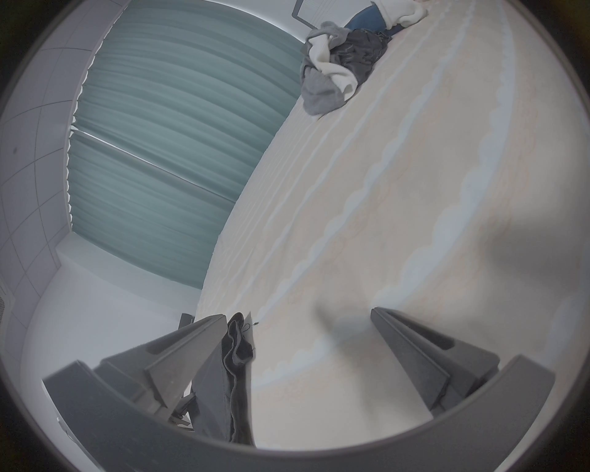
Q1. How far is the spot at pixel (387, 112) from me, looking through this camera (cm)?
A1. 12.5 centimeters.

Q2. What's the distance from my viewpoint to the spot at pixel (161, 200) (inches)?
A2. 54.7 inches.

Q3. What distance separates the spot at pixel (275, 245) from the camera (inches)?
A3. 9.0 inches.

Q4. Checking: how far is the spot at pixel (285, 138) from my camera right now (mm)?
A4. 565 millimeters.

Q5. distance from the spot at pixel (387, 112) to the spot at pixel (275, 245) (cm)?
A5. 21.5 centimeters.

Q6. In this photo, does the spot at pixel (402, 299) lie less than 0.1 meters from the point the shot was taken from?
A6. Yes.

